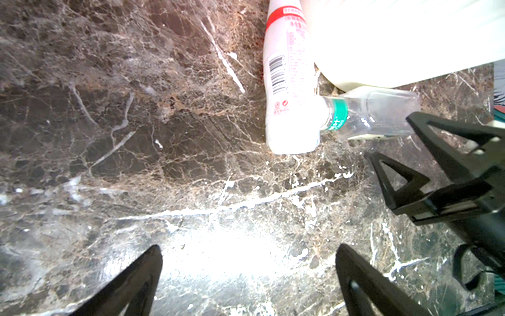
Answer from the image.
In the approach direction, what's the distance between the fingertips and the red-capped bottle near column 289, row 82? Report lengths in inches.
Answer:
4.7 inches
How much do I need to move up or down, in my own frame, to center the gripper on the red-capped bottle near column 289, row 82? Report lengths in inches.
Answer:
up: 2.7 inches
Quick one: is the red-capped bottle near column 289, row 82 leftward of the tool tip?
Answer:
nope
